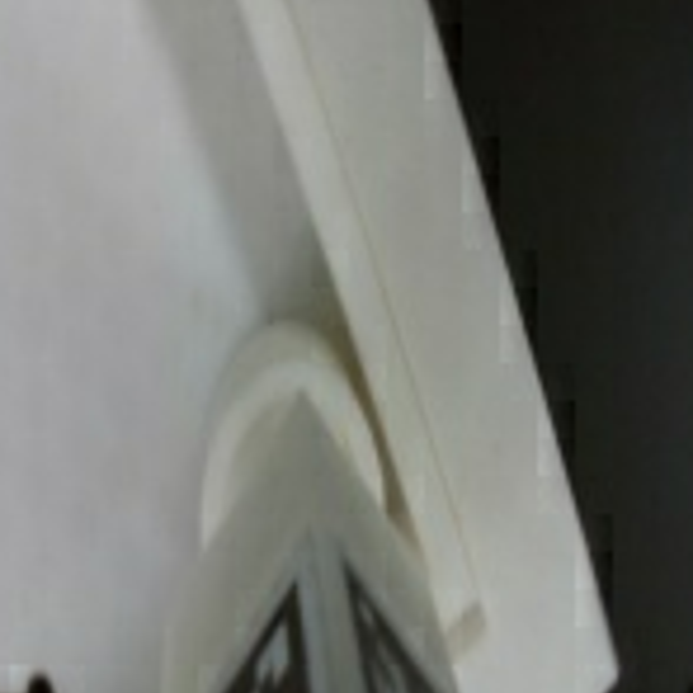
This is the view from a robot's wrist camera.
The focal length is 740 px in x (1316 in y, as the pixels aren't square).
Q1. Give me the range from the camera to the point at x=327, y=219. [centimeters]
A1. 12.5 centimeters

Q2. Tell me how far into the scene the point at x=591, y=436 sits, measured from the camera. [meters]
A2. 0.168 meters

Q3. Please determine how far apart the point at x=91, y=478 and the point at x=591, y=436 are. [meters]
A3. 0.108 meters

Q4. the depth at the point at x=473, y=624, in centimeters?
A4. 13.7 centimeters

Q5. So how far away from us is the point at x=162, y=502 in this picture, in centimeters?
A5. 15.1 centimeters

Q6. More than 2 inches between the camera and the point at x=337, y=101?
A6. Yes

